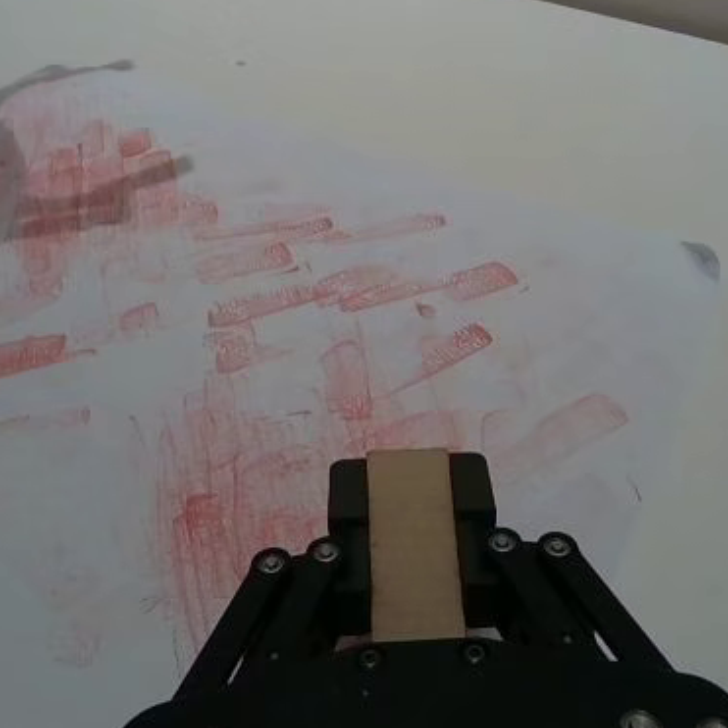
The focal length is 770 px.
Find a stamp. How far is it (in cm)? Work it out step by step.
Location: (413, 546)
Edge pixels: (370, 546), (456, 543)
Size in the image = √((456 − 370)² + (546 − 543)²) = 86 px
Actual size ≈ 1.6 cm
Distance from the camera = focal length × actual size ÷ size in the image = 770 × 1.6 ÷ 86 = 14.3 cm
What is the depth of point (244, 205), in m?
0.268
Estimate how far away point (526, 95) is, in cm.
30.7
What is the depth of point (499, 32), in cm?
34.0
